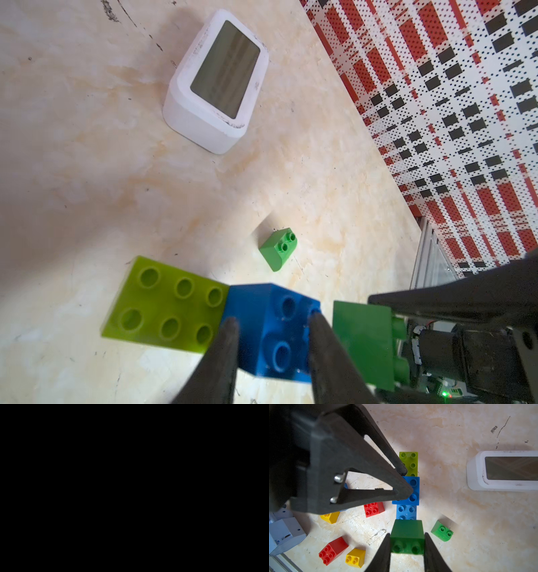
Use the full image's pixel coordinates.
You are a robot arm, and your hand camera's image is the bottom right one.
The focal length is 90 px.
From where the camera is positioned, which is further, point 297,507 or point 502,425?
point 502,425

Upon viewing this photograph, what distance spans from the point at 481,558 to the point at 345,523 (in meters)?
0.340

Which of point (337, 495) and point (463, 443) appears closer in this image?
point (337, 495)

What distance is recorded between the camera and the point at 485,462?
0.191 metres

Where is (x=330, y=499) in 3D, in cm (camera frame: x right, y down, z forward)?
(-5.4, 0.9, 6.9)

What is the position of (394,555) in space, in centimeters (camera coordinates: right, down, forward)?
(-2.4, 15.8, 22.9)

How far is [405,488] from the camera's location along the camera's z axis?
8.9cm

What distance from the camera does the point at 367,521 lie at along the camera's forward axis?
24.4cm

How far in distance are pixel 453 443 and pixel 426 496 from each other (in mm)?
150

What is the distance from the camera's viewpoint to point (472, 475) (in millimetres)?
212

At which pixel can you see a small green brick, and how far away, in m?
(442,532), 0.198 m

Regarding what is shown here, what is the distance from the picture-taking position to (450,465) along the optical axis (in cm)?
24.3

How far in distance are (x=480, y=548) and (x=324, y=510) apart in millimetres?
299

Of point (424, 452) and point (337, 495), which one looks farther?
point (424, 452)

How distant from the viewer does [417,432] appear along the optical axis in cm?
26.1

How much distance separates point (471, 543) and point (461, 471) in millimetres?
159

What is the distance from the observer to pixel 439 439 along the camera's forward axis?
253mm

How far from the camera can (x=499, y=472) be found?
0.186m
